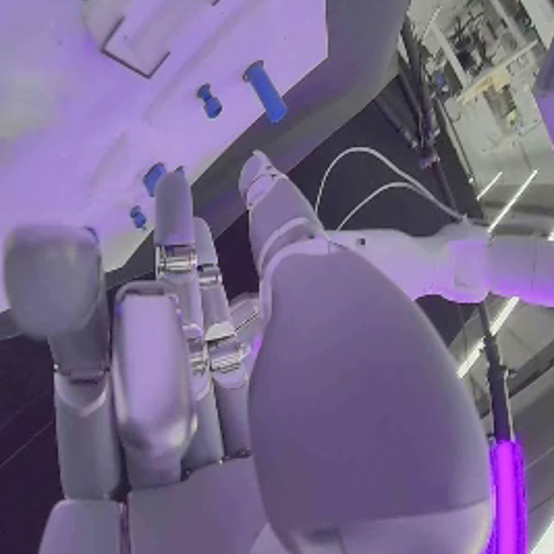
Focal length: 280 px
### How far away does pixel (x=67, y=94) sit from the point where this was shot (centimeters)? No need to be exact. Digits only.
12

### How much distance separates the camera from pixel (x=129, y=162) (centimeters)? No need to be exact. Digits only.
21

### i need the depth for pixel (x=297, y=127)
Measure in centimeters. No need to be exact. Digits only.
47

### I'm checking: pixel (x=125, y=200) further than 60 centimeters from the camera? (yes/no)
no

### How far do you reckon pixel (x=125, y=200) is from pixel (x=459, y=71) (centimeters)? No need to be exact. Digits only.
341

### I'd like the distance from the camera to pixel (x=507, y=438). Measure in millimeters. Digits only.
457

